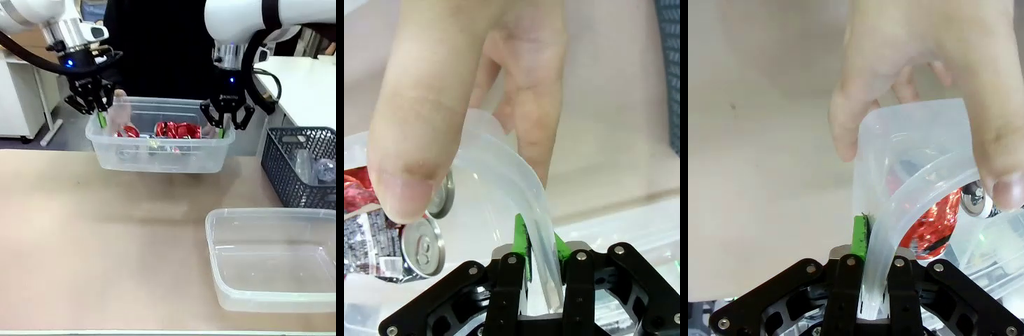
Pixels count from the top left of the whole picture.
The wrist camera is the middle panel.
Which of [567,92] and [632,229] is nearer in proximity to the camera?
[567,92]

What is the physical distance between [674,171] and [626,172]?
0.290 feet

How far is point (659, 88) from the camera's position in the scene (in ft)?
0.912

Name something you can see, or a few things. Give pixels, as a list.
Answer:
- silver can [372, 241]

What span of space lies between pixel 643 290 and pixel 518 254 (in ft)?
0.188

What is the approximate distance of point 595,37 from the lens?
25.3 centimetres

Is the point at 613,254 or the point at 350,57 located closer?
the point at 613,254

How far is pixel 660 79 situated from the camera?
0.891ft

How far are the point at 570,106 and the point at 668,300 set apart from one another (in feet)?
0.840

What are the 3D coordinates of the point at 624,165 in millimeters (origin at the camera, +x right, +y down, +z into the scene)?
(159, -4, 336)

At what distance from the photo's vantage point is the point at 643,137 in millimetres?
314

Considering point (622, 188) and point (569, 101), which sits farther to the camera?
point (622, 188)

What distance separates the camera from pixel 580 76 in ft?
0.908

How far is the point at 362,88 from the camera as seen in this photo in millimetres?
281

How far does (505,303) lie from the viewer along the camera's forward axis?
84 mm

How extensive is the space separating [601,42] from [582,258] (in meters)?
0.249

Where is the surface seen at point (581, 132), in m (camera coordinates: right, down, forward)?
(0.088, -0.046, 0.312)

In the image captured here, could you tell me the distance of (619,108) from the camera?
0.969 feet
